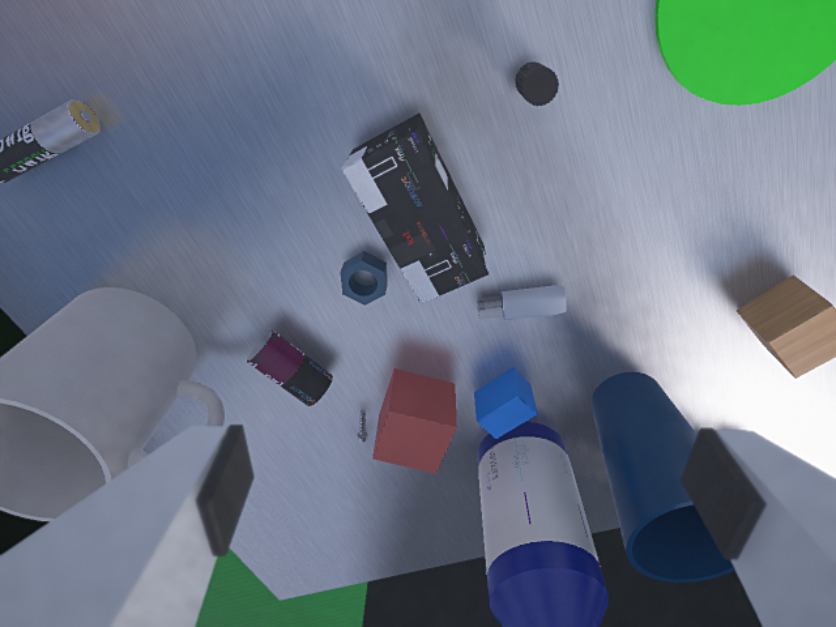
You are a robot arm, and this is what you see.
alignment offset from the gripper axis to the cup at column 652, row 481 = Right 11.0 centimetres / down 13.5 centimetres
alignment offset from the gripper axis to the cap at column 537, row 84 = Right 4.4 centimetres / up 4.4 centimetres
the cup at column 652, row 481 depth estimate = 26.0 centimetres
